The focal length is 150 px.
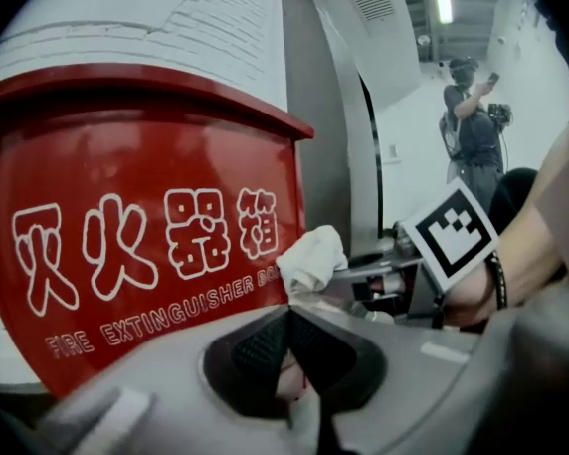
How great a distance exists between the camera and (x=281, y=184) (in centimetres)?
17.5

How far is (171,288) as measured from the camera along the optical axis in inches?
3.54

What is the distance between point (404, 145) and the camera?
2006 mm

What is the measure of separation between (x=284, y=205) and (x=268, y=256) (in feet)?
0.207

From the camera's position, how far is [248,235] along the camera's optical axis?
5.59 inches

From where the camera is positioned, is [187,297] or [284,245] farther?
[284,245]

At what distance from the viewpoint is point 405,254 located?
0.412 ft

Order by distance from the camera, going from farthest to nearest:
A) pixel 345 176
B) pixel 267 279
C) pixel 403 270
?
pixel 345 176 → pixel 267 279 → pixel 403 270

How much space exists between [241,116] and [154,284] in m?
0.165

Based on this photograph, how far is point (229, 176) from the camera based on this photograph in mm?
125

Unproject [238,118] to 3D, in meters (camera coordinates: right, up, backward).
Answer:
(-0.045, 0.107, -0.126)

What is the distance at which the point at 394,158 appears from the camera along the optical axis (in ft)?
7.104

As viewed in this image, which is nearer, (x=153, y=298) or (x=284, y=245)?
(x=153, y=298)

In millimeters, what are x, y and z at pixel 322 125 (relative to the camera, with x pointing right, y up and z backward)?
(111, 294, -382)

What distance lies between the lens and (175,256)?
0.306 ft

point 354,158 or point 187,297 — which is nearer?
point 187,297

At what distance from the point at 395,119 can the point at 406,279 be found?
3293 mm

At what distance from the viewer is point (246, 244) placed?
141 millimetres

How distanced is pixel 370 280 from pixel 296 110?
1.775 feet

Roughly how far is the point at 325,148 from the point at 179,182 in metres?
0.396

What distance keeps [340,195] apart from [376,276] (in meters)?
0.285

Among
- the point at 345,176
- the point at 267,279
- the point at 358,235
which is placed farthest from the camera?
the point at 358,235

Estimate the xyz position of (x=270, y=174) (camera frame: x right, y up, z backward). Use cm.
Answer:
(-1.6, 5.9, -16.1)
